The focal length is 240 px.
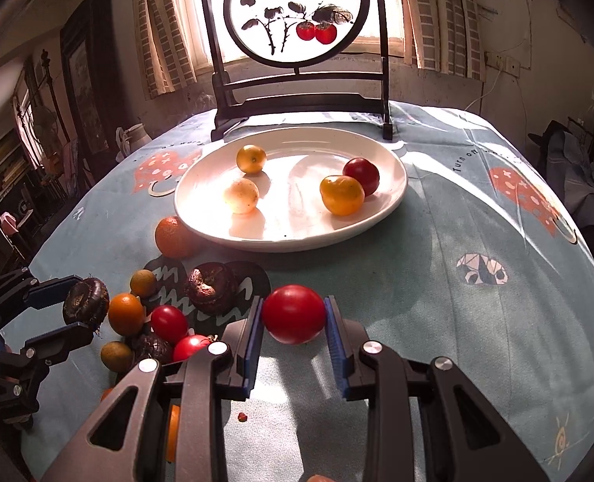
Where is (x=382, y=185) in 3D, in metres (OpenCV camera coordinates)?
(0.094, -0.061, 0.247)

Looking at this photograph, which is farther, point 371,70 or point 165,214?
point 371,70

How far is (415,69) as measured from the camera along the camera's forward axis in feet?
2.38

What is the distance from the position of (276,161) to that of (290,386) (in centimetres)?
28.0

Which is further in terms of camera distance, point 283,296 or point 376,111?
point 376,111

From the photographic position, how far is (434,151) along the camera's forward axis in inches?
11.92

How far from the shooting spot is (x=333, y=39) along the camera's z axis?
0.31 m

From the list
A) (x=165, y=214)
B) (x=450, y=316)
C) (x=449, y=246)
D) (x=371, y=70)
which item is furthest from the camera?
(x=371, y=70)

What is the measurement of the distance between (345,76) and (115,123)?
5.083 feet

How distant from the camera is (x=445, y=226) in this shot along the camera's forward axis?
0.20 meters

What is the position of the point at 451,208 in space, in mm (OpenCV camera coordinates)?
(160, -34, 209)

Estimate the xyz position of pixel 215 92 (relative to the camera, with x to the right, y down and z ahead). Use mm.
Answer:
(-174, -320, 419)

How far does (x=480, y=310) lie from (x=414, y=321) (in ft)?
0.18

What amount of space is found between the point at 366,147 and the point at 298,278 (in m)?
0.21

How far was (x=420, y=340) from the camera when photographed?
0.13m

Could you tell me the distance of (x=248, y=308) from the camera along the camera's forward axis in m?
0.17

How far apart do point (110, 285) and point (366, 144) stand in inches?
14.20

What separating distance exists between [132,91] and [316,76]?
1.46 m

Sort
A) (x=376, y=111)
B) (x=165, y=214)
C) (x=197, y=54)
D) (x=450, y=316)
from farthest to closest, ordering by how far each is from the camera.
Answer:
(x=197, y=54), (x=376, y=111), (x=165, y=214), (x=450, y=316)

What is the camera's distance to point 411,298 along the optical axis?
0.16 m

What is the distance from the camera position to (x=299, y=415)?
0.11 meters

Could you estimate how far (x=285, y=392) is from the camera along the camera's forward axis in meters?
0.13

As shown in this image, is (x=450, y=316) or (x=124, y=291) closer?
(x=450, y=316)
